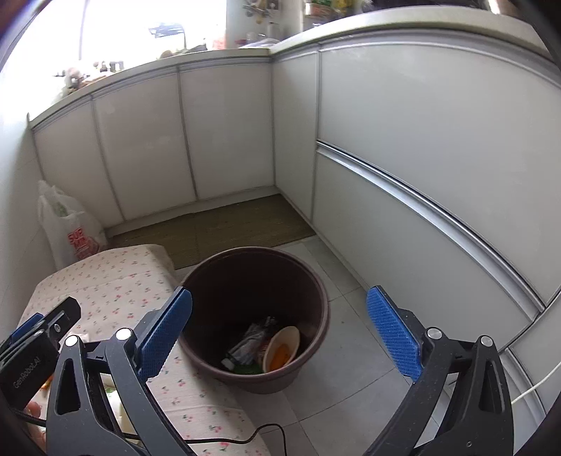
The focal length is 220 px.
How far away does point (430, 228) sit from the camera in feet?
1.091

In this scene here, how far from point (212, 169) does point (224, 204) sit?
20.3 cm

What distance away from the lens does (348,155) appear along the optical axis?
1.680ft

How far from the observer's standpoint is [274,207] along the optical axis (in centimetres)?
107.1

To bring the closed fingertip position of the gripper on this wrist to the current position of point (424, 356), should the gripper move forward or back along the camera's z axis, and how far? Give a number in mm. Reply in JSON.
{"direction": "back", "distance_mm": 72}

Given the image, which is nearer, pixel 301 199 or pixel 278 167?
pixel 301 199

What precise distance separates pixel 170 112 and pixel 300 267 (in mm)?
797

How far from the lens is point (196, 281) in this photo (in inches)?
14.51

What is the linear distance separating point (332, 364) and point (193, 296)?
38.6cm

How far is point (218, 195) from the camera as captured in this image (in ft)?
3.350

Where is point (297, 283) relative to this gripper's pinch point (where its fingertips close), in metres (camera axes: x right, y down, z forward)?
(0.031, 0.068, 0.274)

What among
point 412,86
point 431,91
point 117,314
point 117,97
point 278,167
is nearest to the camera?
point 431,91

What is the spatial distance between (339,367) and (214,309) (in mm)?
348

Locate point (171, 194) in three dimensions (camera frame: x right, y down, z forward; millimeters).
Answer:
(-510, -162, 912)

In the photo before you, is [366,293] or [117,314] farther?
[366,293]

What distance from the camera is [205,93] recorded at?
0.721m

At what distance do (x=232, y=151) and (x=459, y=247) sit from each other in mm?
912

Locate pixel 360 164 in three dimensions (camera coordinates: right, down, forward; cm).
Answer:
(19.0, -15.4, 47.7)

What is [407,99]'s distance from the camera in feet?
0.963

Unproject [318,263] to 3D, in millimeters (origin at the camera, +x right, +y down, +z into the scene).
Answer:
(135, 126, 768)

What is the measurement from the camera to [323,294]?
32.7 cm

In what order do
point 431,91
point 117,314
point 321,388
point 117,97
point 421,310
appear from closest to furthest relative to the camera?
point 431,91
point 117,314
point 421,310
point 321,388
point 117,97

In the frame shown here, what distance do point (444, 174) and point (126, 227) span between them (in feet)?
4.023

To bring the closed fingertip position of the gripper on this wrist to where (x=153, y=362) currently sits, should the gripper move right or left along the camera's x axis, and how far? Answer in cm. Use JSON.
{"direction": "left", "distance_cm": 5.0}

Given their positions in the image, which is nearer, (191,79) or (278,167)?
(191,79)

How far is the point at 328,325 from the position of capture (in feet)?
0.952

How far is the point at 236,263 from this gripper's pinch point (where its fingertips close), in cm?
30.6
